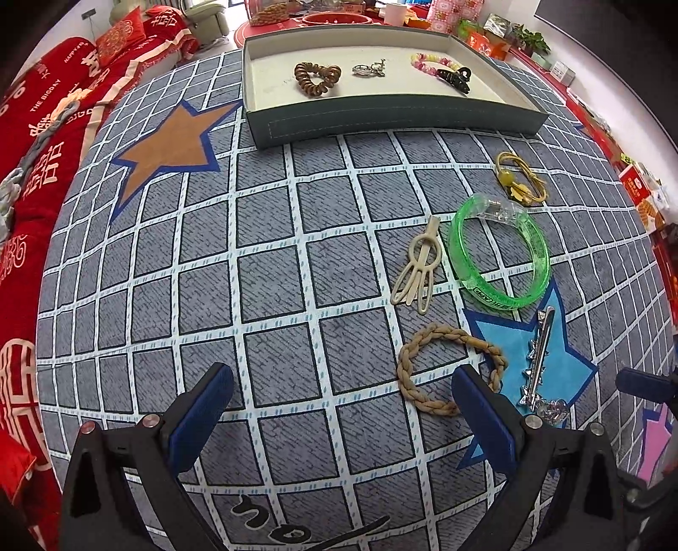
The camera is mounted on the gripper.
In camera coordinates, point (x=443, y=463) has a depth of 10.7 centimeters.
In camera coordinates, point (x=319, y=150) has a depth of 16.2 centimeters.
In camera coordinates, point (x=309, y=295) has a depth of 13.1 centimeters.
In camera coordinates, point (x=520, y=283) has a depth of 13.8 centimeters.
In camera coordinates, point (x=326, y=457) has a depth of 10.8 centimeters.
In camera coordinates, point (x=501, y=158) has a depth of 16.2 centimeters.
